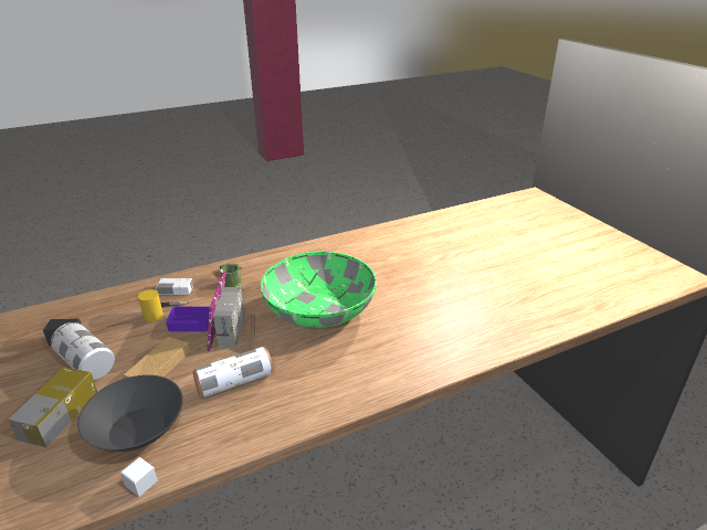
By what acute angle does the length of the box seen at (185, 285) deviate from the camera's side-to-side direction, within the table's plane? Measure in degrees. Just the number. 0
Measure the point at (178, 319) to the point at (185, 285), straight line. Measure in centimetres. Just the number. 10.3
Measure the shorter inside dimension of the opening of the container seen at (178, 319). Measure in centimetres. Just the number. 5.5
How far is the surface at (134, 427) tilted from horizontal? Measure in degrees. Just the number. 0
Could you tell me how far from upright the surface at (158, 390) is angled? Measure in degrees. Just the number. 39
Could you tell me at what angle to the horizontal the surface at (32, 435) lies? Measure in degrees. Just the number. 90
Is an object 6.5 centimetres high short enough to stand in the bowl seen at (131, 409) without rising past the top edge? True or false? false
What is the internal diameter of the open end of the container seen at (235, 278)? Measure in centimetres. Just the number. 3.5
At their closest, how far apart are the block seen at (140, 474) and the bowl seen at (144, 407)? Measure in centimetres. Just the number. 1.4
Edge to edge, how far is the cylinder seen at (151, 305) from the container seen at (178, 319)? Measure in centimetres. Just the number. 2.4
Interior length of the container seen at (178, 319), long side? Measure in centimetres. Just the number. 8.3
